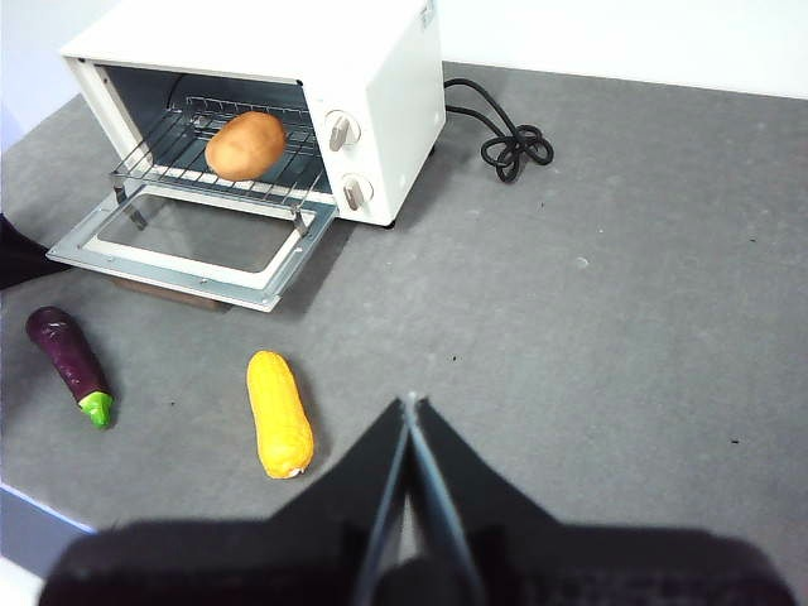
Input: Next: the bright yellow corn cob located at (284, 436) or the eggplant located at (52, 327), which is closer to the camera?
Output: bright yellow corn cob
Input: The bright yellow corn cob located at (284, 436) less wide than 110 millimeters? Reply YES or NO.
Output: YES
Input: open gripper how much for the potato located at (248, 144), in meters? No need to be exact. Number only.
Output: 0.06
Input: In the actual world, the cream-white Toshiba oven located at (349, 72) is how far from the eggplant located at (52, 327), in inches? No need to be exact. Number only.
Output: 16
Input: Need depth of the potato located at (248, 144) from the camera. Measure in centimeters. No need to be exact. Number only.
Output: 59
